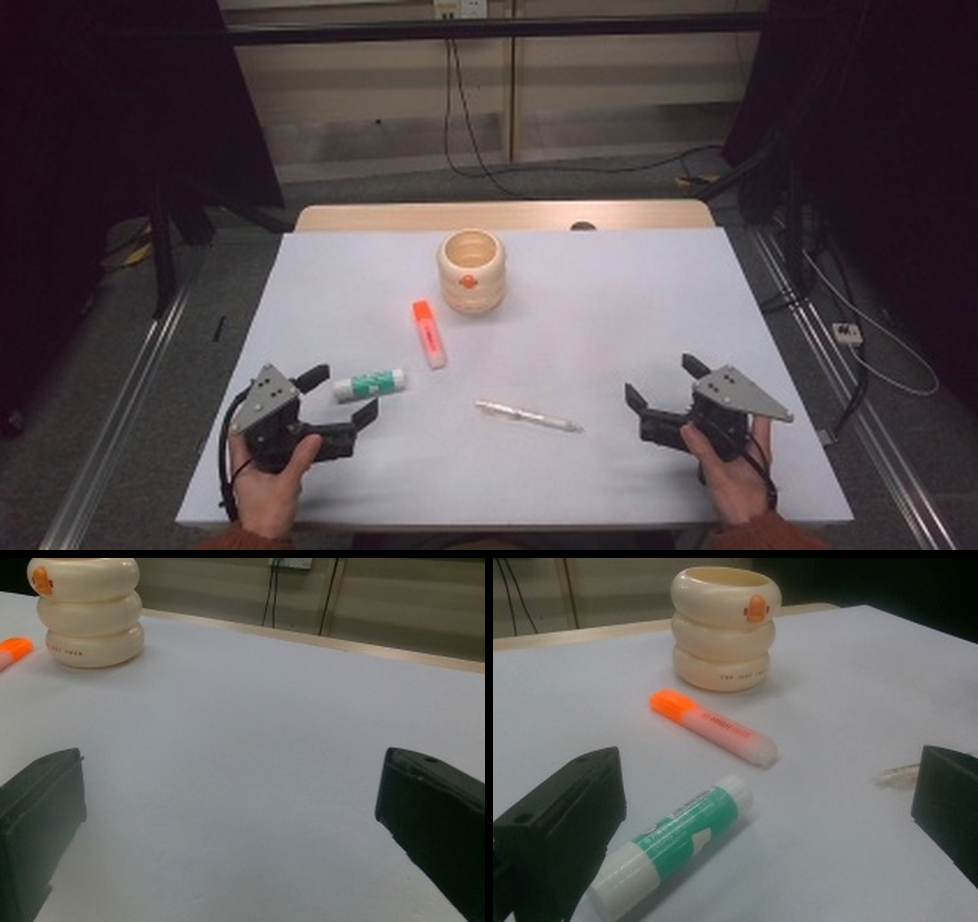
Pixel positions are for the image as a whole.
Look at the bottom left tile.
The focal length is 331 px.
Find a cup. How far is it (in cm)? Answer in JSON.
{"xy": [85, 608], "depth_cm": 29.5}
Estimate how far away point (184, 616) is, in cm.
55.4
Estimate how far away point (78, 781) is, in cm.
8.7
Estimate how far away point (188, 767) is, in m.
0.215
